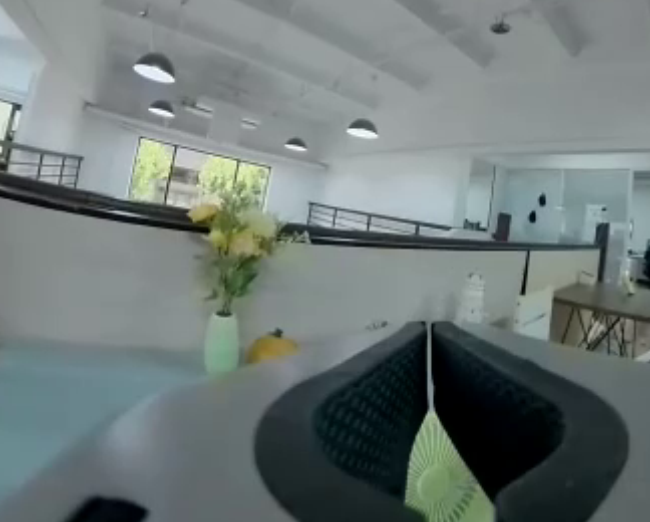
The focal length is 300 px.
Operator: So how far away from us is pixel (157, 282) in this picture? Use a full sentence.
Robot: The estimated depth of pixel (157, 282) from the camera is 56.8 cm.
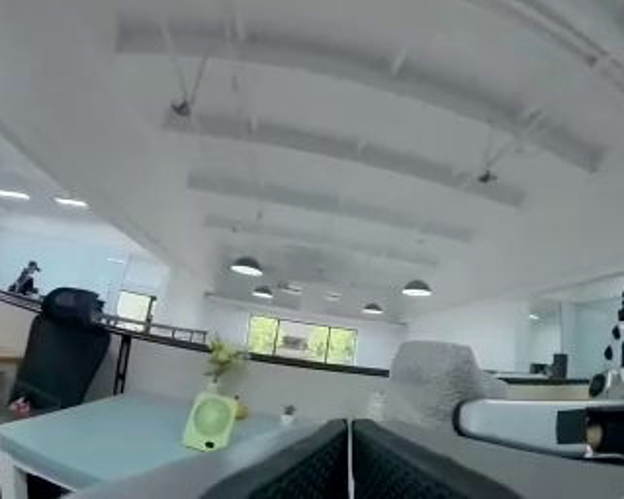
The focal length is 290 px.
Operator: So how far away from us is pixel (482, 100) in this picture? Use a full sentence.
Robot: The estimated depth of pixel (482, 100) from the camera is 258.6 cm.
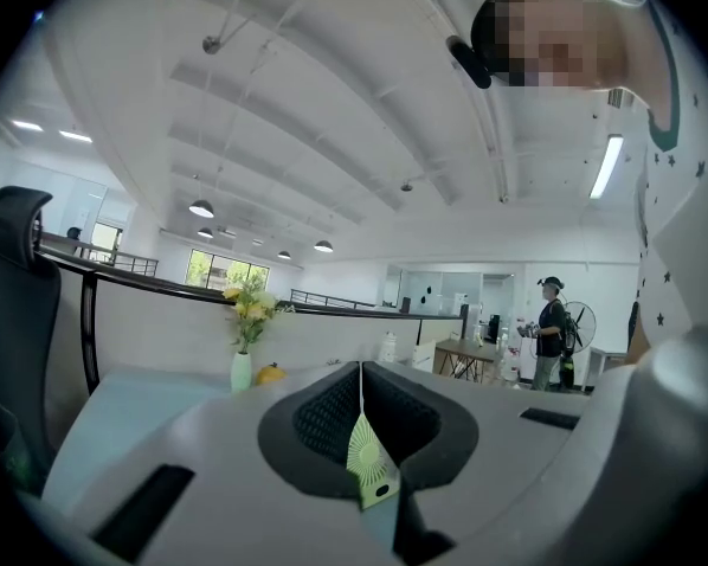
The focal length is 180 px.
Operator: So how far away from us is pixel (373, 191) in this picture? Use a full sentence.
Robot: The estimated depth of pixel (373, 191) from the camera is 373.9 cm.
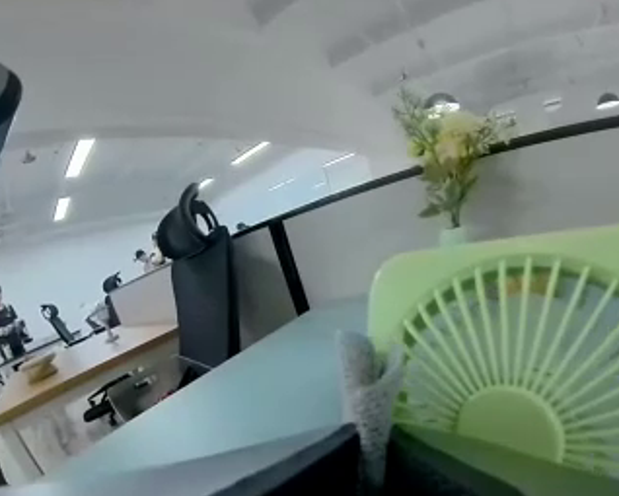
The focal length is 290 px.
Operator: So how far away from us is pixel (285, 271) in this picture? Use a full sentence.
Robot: The estimated depth of pixel (285, 271) from the camera is 79.6 cm.
